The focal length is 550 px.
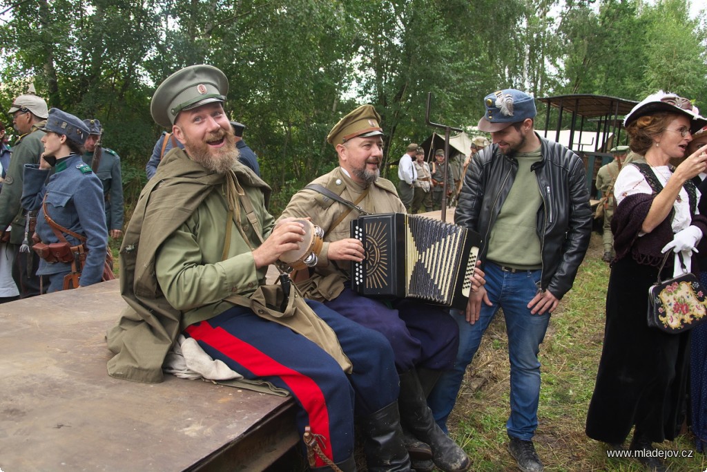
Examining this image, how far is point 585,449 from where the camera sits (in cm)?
342

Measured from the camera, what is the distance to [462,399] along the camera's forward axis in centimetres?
411

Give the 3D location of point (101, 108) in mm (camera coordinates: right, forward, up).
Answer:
(-4961, 10773, 2511)

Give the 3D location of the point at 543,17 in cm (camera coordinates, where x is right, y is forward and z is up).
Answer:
(1073, 3102, 1235)

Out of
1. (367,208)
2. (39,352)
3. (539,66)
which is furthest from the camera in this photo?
(539,66)

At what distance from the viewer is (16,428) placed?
6.51 ft

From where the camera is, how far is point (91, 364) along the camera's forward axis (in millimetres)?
2592

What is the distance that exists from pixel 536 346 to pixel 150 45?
31.3 ft

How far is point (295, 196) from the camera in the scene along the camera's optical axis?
10.4 feet

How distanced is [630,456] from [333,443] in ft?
6.50

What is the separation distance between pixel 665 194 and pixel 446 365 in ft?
4.77

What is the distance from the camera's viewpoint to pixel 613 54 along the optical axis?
101ft

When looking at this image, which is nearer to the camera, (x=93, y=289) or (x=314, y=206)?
(x=314, y=206)

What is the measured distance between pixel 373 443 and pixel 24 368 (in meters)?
1.64

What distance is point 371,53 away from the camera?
733 inches

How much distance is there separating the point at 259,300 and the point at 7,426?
107 cm

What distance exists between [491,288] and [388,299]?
2.02 feet

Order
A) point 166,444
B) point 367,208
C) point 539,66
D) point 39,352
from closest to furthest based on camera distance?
point 166,444, point 39,352, point 367,208, point 539,66

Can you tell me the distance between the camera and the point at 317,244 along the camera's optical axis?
263cm

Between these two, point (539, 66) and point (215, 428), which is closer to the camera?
point (215, 428)

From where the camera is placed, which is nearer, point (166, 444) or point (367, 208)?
point (166, 444)

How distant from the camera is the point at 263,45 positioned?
1191 cm

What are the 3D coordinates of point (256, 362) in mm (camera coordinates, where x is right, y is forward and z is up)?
(-419, 2369, -546)
